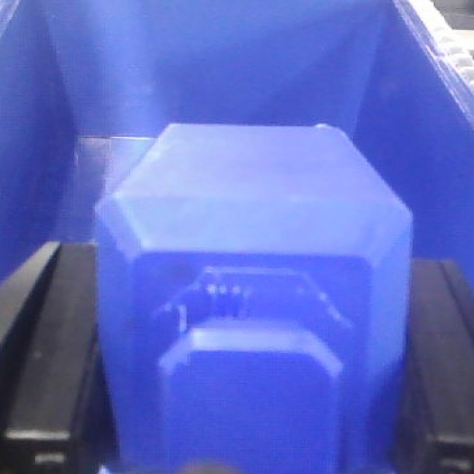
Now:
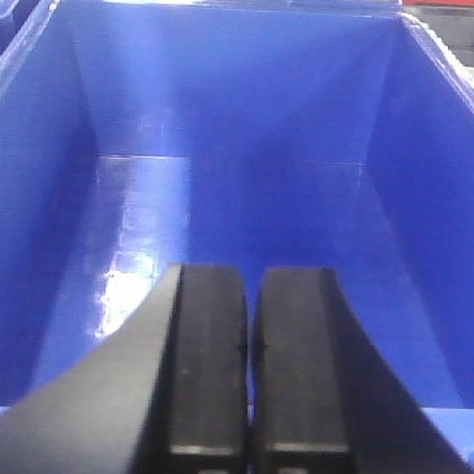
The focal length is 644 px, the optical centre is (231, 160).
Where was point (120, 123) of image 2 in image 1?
[99, 103]
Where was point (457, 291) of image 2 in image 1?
hidden
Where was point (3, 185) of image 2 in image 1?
out of view
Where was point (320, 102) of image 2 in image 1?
[306, 82]
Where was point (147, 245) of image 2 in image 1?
hidden
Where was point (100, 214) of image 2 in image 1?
[79, 202]
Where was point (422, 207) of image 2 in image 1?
[408, 199]
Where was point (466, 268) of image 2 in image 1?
hidden
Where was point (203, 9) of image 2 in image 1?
out of view
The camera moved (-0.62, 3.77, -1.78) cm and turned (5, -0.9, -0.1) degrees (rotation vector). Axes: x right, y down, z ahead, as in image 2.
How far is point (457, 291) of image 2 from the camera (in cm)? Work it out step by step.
Same point in image 1: hidden, so can't triangulate
Depth by eye: about 45.2 cm
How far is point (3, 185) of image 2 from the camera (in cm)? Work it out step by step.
Same point in image 1: out of view, so can't triangulate
Depth by eye: about 42.5 cm
